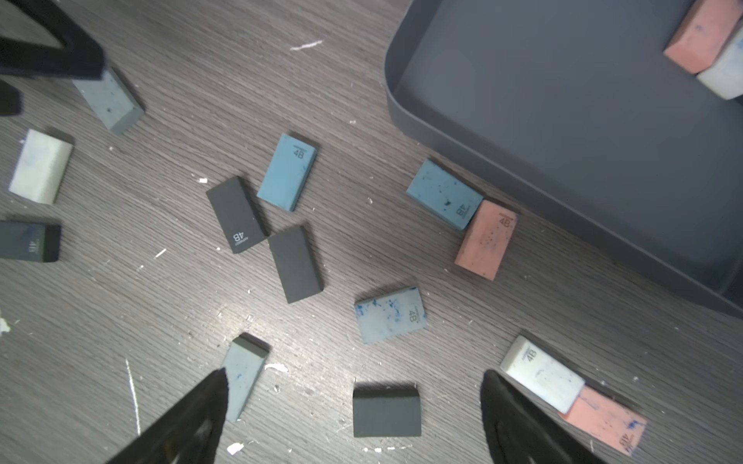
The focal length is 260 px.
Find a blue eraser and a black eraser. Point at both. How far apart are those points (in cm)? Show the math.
Blue eraser: at (444, 192), depth ~ 17.0 cm
Black eraser: at (387, 412), depth ~ 16.9 cm
Gap across the image ~ 13.8 cm
Depth gap = 17.0 - 16.9 = 0.1 cm
Straight-line distance = sqrt(gap across the image**2 + depth gap**2) = sqrt(13.8**2 + 0.1**2) = 13.8 cm
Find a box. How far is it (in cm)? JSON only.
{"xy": [564, 120], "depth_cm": 17.5}
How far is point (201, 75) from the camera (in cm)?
19.1
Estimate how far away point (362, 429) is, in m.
0.171
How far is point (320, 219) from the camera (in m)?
0.183
